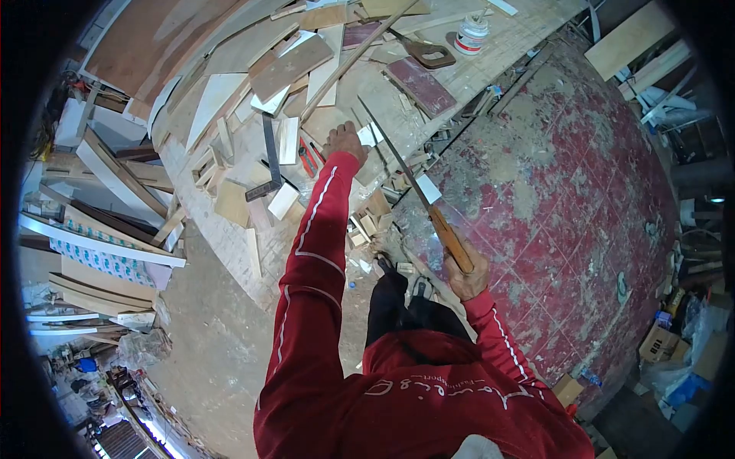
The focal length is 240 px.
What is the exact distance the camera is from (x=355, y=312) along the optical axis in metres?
1.319

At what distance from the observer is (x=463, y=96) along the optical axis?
1.715ft

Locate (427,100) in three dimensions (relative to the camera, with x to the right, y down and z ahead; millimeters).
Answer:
(115, -338, 504)

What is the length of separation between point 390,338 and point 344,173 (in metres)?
0.403

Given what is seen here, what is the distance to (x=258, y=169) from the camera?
1.879 ft

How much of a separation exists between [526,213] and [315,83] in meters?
1.177

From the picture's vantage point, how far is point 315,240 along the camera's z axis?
1.131 ft

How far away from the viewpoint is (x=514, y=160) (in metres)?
1.102

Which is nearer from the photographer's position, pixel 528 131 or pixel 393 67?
pixel 393 67

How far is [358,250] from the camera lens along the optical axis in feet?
4.255

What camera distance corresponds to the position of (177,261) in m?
1.462

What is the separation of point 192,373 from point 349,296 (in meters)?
1.926

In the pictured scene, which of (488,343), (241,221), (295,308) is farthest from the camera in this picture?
(241,221)

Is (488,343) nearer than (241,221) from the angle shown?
Yes

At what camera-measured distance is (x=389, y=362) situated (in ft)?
1.499

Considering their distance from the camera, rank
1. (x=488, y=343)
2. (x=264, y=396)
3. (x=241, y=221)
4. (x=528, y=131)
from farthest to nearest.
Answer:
(x=528, y=131) > (x=241, y=221) > (x=488, y=343) > (x=264, y=396)

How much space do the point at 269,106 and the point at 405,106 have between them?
1.195ft

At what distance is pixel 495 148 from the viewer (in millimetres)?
1097

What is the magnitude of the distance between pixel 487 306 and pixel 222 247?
71.1 cm

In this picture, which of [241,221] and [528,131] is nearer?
[241,221]

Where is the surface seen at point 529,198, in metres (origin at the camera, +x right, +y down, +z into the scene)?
(0.827, -0.218, 1.109)

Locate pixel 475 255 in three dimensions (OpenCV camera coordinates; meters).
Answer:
(0.157, 0.030, 0.370)

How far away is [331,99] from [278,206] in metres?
0.306
